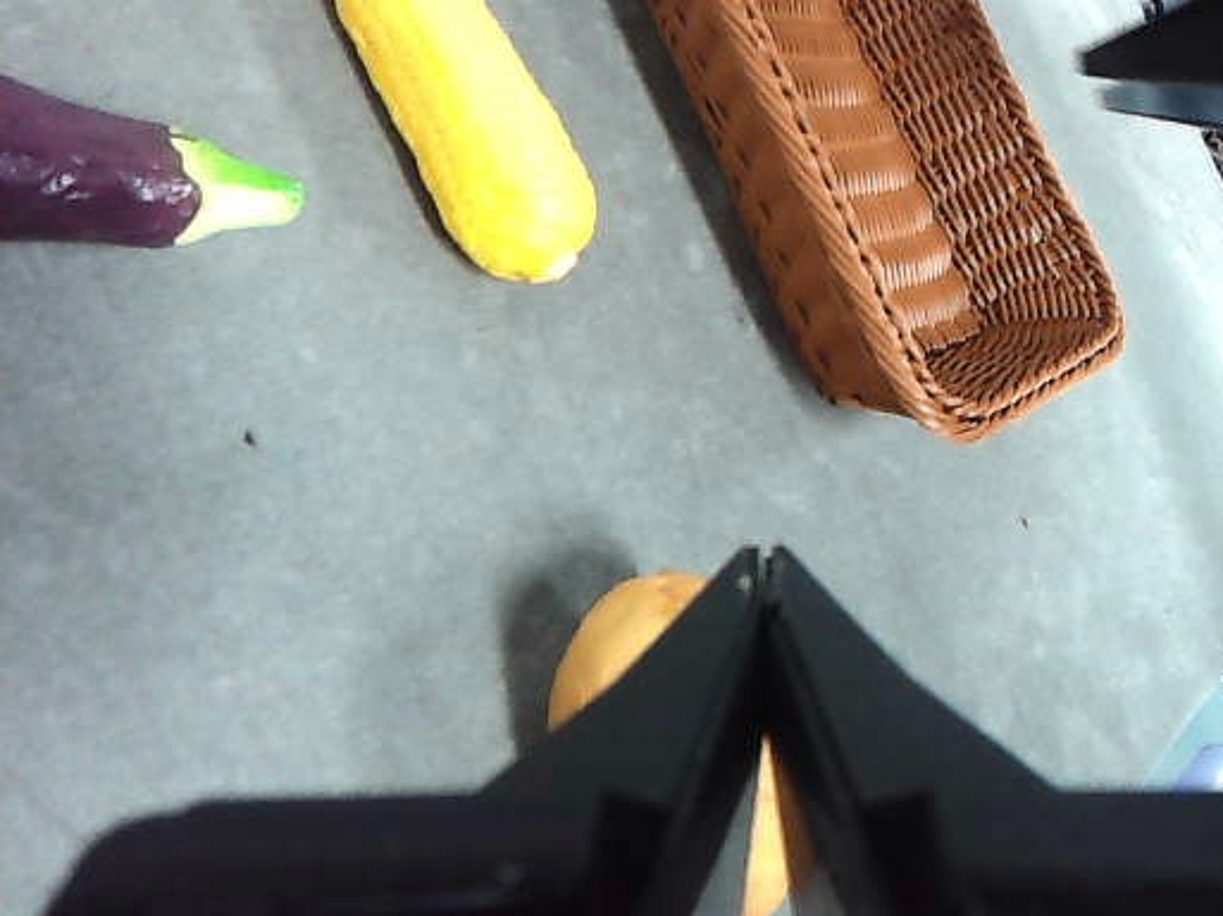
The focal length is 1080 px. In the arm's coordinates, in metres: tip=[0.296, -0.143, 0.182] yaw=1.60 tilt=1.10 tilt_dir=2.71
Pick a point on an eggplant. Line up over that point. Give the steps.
Eggplant: pixel (67, 170)
Spot straight below the gripper: (255, 804)
Error right in the picture ≈ -0.081 m
Error up in the picture ≈ 0.115 m
Picture right, in the arm's axes = (cos(yaw), sin(yaw)) = (cos(1.60), sin(1.60)) = (-0.029, 1.000)
Picture up, in the arm's axes = (-sin(yaw), cos(yaw)) = (-1.000, -0.029)
Move = error right × picture right + error up × picture up = -0.081 × (-0.029, 1.000) + 0.115 × (-1.000, -0.029) = (-0.113, -0.084) m
Goal = tip + move = (0.296, -0.143) + (-0.113, -0.084) = (0.183, -0.227) m
Distance to move = √((-0.113)² + (-0.084)²) = 0.141 m
Already lined up (within 0.02 m)? 0.141 ≥ 0.02, so no
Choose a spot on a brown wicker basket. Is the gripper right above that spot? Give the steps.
Brown wicker basket: pixel (926, 249)
Spot straight below the gripper: (255, 804)
Error right in the picture ≈ 0.239 m
Error up in the picture ≈ 0.272 m
Picture right, in the arm's axes = (cos(yaw), sin(yaw)) = (cos(1.60), sin(1.60)) = (-0.029, 1.000)
Picture up, in the arm's axes = (-sin(yaw), cos(yaw)) = (-1.000, -0.029)
Move = error right × picture right + error up × picture up = 0.239 × (-0.029, 1.000) + 0.272 × (-1.000, -0.029) = (-0.279, 0.231) m
Goal = tip + move = (0.296, -0.143) + (-0.279, 0.231) = (0.017, 0.088) m
Distance to move = √((-0.279)² + 0.231²) = 0.362 m
Lined up (within 0.02 m)? 0.362 ≥ 0.02, so no
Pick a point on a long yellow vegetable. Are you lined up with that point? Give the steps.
Long yellow vegetable: pixel (501, 170)
Spot straight below the gripper: (255, 804)
Error right in the picture ≈ 0.013 m
Error up in the picture ≈ 0.167 m
Picture right, in the arm's axes = (cos(yaw), sin(yaw)) = (cos(1.60), sin(1.60)) = (-0.029, 1.000)
Picture up, in the arm's axes = (-sin(yaw), cos(yaw)) = (-1.000, -0.029)
Move = error right × picture right + error up × picture up = 0.013 × (-0.029, 1.000) + 0.167 × (-1.000, -0.029) = (-0.167, 0.008) m
Goal = tip + move = (0.296, -0.143) + (-0.167, 0.008) = (0.129, -0.135) m
Distance to move = √((-0.167)² + 0.008²) = 0.167 m
Lined up (within 0.02 m)? 0.167 ≥ 0.02, so no
